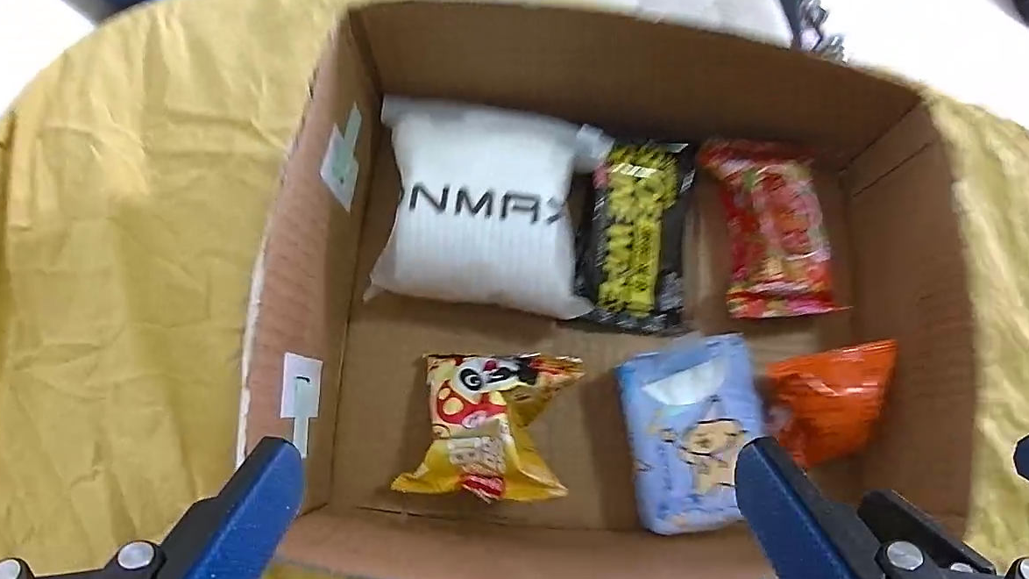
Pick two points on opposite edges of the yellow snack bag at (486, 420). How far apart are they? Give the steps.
Real span ≈ 6.8 cm
Endpoints: (478, 497), (493, 355)
Span in pixels = √((493 − 478)² + (497 − 355)²) = 143 px
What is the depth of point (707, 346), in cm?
26.3
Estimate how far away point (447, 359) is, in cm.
26.9
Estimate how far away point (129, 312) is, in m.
0.282
